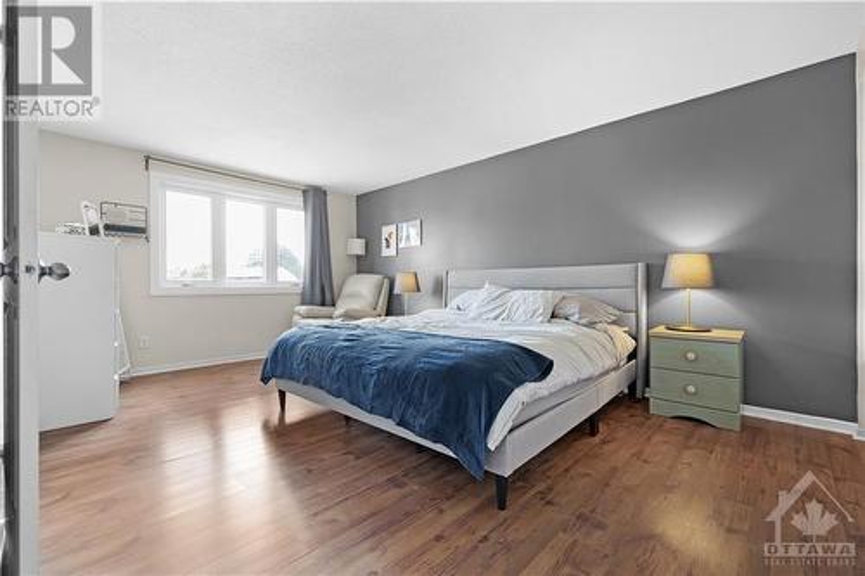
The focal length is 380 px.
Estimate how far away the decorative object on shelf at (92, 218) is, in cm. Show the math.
Edge pixels: (87, 200), (95, 236)
Physical size ≈ 28.5 cm
Size in the image = √((95 − 87)² + (236 − 200)²) = 37 px
Distance = focal length × physical size ÷ size in the image = 380 × 28.5 ÷ 37 = 292.7 cm
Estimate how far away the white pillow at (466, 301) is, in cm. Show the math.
Edge pixels: (447, 309), (481, 289)
Physical size ≈ 39.1 cm
Size in the image = √((481 − 447)² + (309 − 289)²) = 39 px
Distance = focal length × physical size ÷ size in the image = 380 × 39.1 ÷ 39 = 381.0 cm
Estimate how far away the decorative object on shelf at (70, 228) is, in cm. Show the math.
Edge pixels: (55, 227), (84, 228)
Physical size ≈ 23.0 cm
Size in the image = √((84 − 55)² + (228 − 227)²) = 29 px
Distance = focal length × physical size ÷ size in the image = 380 × 23.0 ÷ 29 = 301.4 cm
